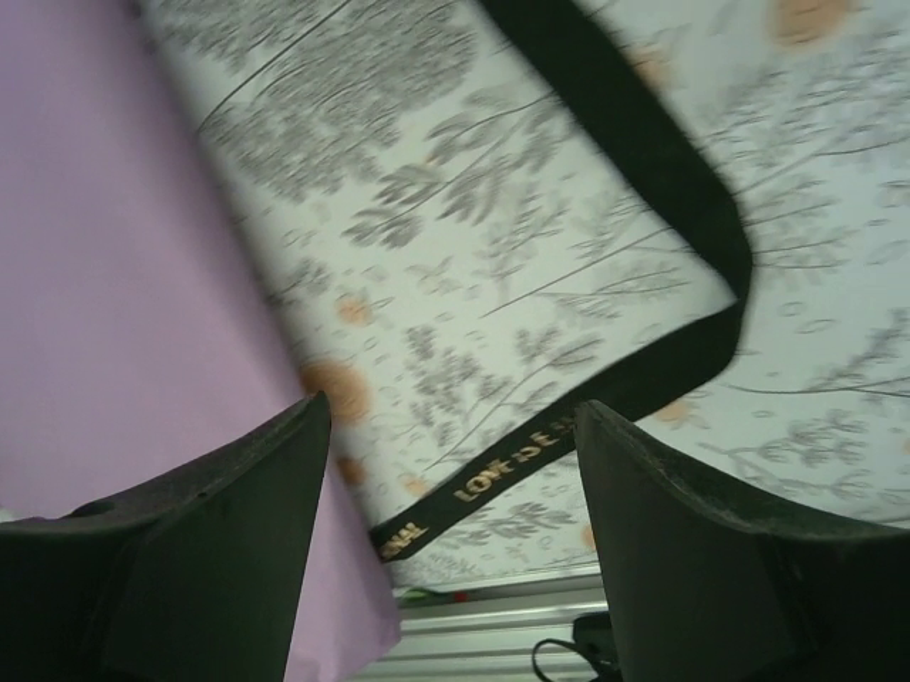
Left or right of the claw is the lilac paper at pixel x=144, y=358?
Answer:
left
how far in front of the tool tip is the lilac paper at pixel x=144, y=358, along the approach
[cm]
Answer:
6.4 centimeters
